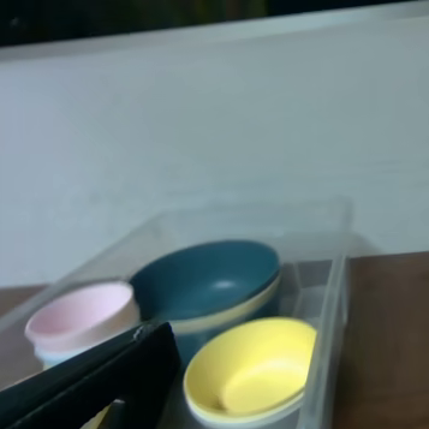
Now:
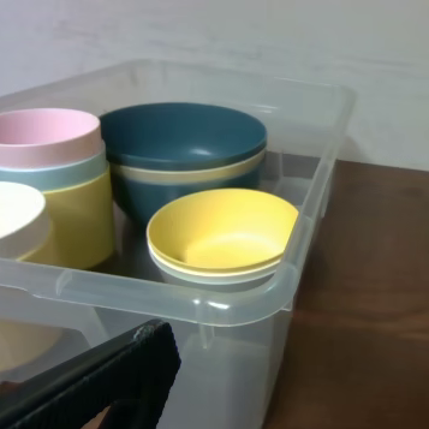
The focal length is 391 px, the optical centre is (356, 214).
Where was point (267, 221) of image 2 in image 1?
[291, 345]
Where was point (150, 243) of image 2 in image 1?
[189, 397]
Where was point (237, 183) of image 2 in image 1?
[258, 314]
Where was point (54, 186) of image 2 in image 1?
hidden
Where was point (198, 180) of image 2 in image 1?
[223, 321]
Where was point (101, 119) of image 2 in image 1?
[134, 284]
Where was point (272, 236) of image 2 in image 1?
[298, 358]
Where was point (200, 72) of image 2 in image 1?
[212, 213]
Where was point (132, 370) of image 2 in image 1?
on the gripper
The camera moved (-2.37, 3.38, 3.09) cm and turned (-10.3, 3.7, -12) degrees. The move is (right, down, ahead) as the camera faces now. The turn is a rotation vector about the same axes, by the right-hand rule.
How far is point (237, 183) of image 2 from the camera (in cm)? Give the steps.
Match in image 1: (258, 314)
Lens distortion: small
Corrected for the turn = (258, 314) rotated by (10.3, -3.7, 12) degrees = (222, 219)
Disparity in y = 219 - 183 = 36 px
Pixels from centre = 219 - 214 = 5 px
Depth = (focal length * move down - pixels from centre * move ahead) / disparity = (391 * 3.38 - 5 * 3.09) / 36 = (1321.58 - 15.45) / 36 = 1306.13 / 36 = 36.3 cm
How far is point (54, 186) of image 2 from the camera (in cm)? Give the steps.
Match in image 1: hidden, so can't triangulate
Estimated depth: about 26.4 cm
